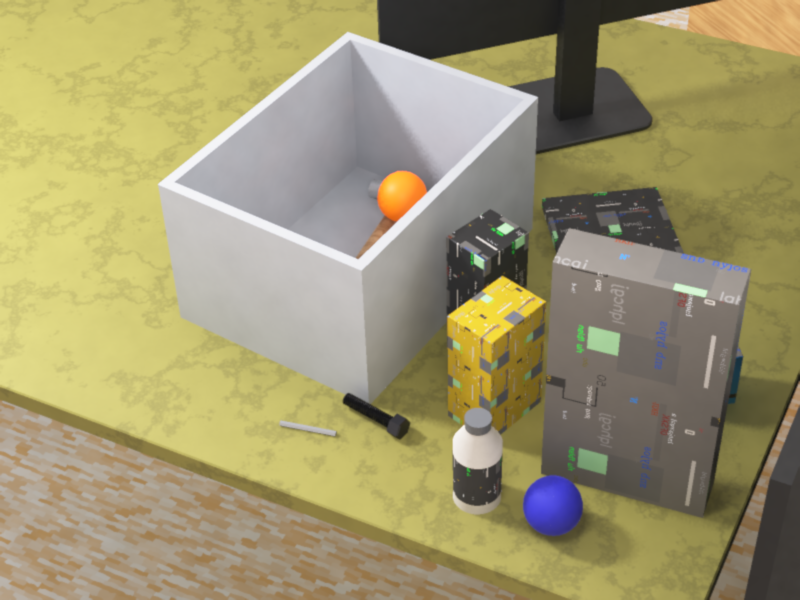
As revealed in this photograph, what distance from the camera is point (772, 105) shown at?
89.75 inches

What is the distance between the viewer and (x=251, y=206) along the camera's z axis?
1.983 m

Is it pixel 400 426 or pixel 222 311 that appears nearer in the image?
pixel 400 426

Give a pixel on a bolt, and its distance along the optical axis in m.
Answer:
(379, 416), 1.794 m

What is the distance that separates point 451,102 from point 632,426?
575 millimetres

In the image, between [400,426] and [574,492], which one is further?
[400,426]

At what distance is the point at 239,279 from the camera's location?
183.3 cm

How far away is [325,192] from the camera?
7.008 ft

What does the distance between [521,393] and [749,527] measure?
1079 mm

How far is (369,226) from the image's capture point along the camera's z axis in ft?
6.839

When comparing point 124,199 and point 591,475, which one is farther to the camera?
point 124,199

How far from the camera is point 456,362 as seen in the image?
68.55 inches

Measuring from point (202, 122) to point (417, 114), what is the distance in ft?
1.314

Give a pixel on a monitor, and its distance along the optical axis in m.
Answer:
(499, 22), 2.127 m

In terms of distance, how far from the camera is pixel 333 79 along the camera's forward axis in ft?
6.702

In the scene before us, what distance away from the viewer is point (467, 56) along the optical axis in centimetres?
240.1

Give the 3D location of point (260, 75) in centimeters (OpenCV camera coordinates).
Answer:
(-22.2, -35.7, 237.6)

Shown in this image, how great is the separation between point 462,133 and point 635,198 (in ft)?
0.882

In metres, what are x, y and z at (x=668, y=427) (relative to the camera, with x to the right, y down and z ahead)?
(0.290, 0.138, 1.616)
